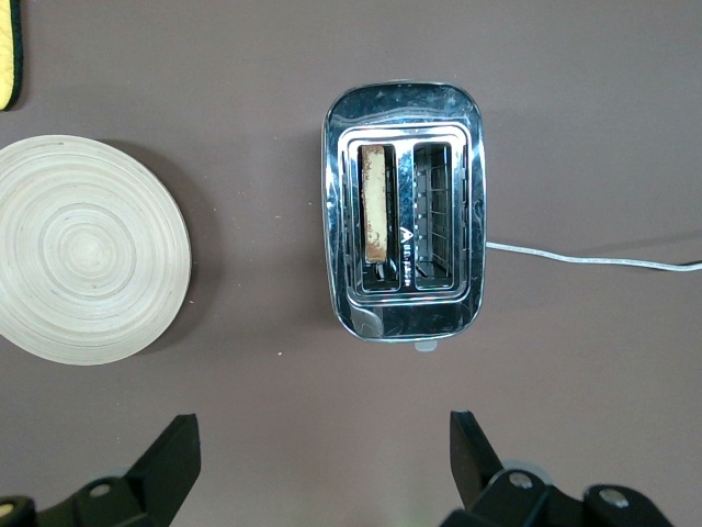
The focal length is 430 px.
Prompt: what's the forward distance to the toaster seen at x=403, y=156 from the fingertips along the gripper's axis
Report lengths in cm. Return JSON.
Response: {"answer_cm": 24.6}

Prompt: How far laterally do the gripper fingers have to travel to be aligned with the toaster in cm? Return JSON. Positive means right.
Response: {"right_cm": 5.9}

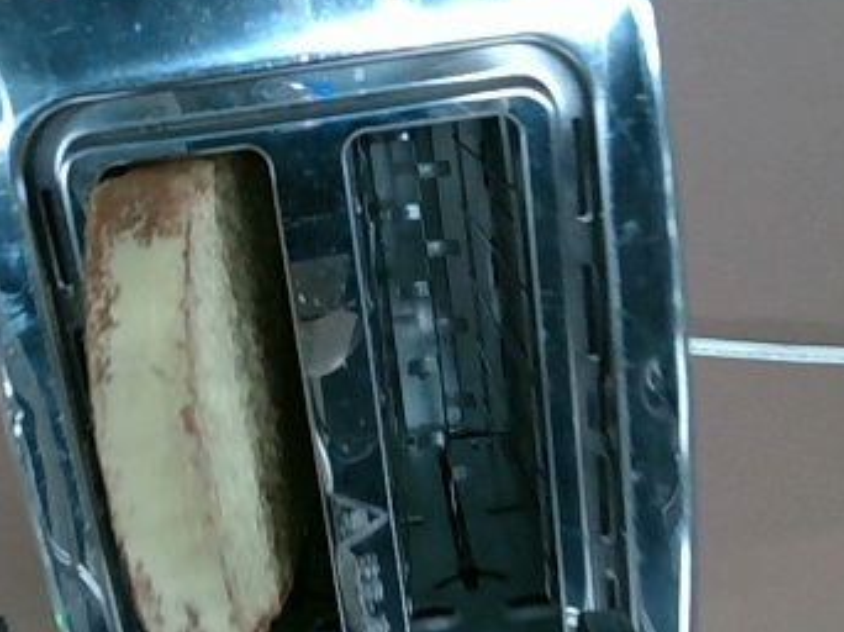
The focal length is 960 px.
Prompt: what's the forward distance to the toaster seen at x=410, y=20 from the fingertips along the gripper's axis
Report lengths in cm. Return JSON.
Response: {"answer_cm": 3.5}

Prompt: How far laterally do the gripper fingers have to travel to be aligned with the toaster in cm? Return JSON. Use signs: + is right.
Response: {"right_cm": 2.1}

